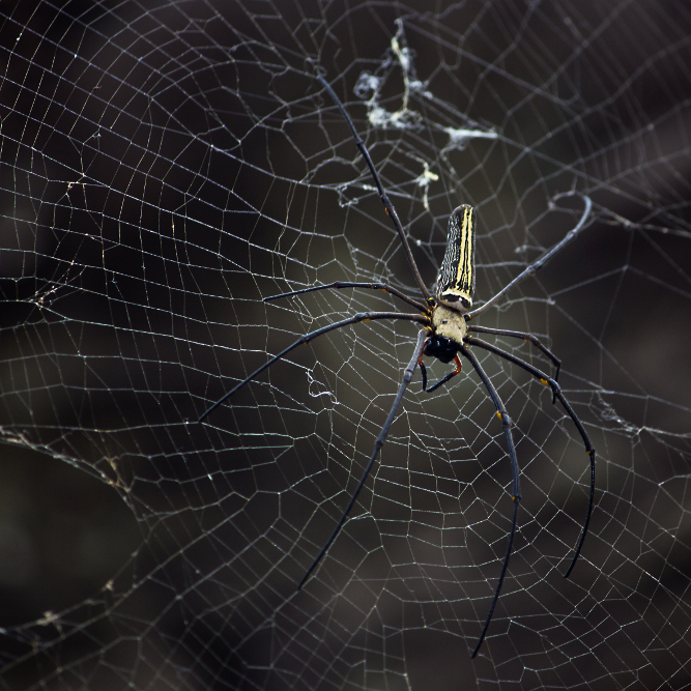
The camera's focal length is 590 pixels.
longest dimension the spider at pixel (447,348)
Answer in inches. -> 6.1 in
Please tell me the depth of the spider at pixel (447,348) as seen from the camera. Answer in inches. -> 5.8 in
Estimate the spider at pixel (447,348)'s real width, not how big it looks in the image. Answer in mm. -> 110 mm
